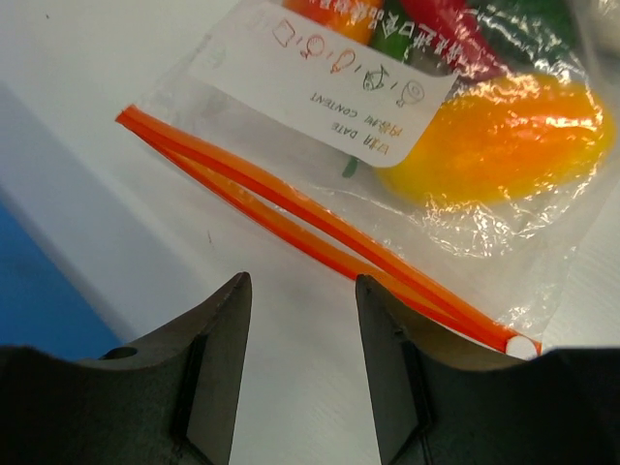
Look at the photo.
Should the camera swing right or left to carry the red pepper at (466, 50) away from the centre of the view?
Left.
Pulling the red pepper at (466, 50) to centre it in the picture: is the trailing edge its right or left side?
Right.
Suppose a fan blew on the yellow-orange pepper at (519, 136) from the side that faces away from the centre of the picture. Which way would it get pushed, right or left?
Left.
